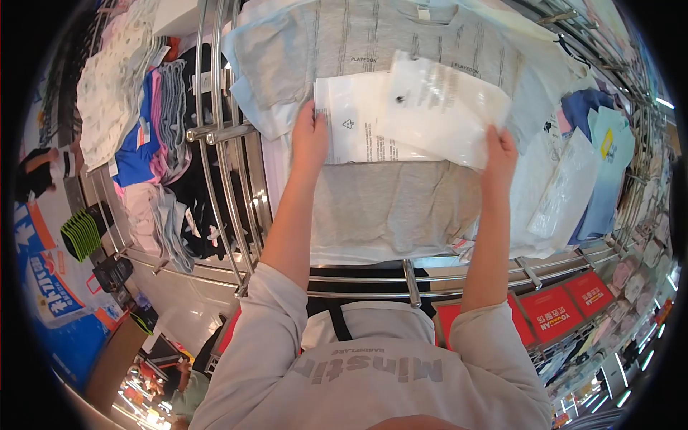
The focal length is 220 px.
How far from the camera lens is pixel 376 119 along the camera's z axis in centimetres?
39.3

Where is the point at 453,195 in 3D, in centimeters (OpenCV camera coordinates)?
(22.1, -3.3, 44.0)

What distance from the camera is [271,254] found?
32.0cm

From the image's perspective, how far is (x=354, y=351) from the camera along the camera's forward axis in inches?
10.83

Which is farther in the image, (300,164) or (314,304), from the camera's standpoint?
(314,304)

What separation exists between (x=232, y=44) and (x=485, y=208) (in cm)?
56.4

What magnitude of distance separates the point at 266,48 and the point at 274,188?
1.025ft

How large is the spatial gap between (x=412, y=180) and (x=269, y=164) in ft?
1.051

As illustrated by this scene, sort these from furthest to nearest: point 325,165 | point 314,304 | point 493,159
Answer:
point 314,304 > point 325,165 > point 493,159

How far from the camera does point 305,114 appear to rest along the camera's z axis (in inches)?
14.47

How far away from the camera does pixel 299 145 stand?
36.2cm

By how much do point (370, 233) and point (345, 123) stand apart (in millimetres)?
256

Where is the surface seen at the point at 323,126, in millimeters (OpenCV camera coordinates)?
(-50, -152, 375)

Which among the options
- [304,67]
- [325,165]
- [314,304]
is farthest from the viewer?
[314,304]

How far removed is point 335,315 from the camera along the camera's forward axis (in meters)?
0.497

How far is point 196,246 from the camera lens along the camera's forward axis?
1.471 feet

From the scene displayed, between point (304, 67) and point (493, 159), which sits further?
point (304, 67)

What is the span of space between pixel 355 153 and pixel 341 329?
38.9 cm

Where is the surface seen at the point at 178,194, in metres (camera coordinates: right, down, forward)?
(-0.442, -0.041, 0.437)

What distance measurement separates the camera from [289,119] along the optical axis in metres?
0.394

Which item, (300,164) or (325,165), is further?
(325,165)

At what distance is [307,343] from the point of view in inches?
19.04

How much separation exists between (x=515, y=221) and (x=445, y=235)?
223 mm
